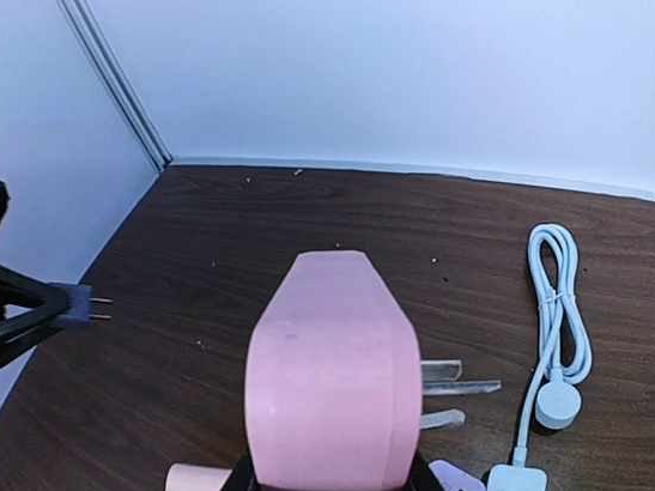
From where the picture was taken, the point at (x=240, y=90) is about twenty-two inches away.
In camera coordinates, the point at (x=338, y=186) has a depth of twenty-one inches.
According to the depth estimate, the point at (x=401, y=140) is twenty inches from the camera.
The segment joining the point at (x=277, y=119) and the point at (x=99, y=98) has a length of thirteen inches.
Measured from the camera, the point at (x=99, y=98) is twenty-four inches away.
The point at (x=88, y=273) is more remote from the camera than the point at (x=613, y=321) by nine inches.
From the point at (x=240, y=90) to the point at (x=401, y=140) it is nine inches.
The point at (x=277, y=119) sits twenty-two inches from the camera.
